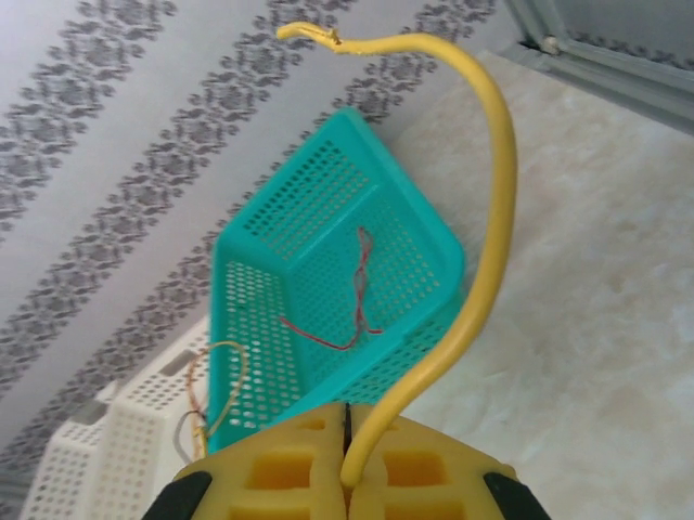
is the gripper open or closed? closed, pinching a cable
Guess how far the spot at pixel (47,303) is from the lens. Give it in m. around 0.64 m
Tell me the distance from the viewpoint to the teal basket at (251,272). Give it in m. around 0.56 m
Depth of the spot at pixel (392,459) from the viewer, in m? around 0.07 m
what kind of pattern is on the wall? dark ornate floral stripes on a pale background
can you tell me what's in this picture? a yellow gripper is holding a bent yellow cable above a teal plastic basket with a thin red wire in it, with white baskets next to it and a patterned wall behind.
